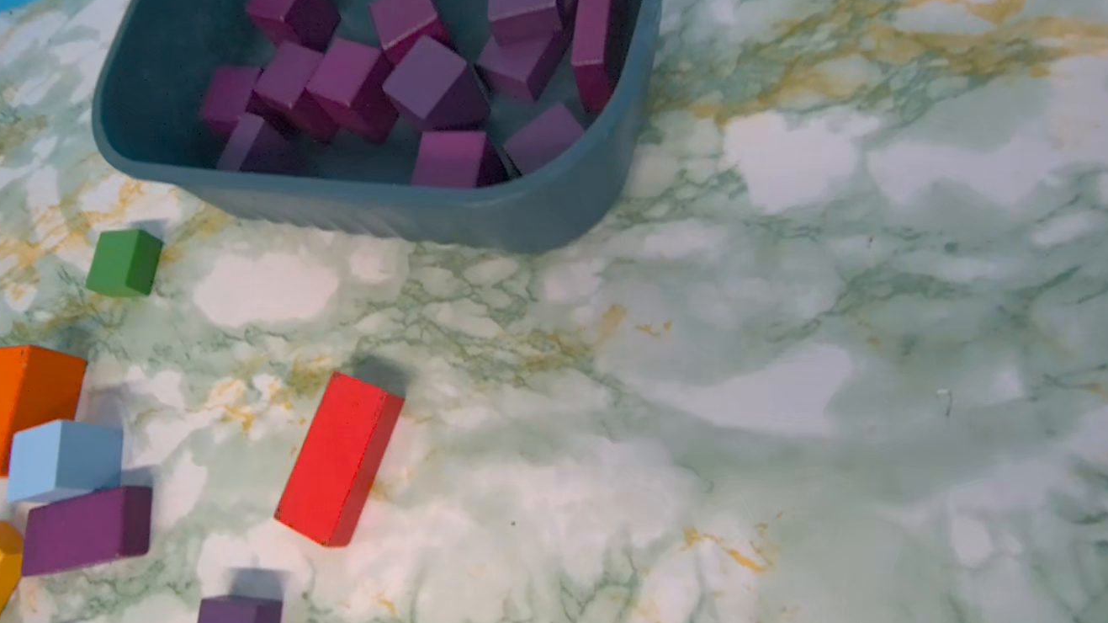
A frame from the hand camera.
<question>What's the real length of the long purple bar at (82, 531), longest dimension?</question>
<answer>~60 millimeters.</answer>
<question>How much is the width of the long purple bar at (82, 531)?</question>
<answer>~29 millimeters.</answer>
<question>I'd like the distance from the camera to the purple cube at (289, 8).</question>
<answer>~283 millimeters.</answer>
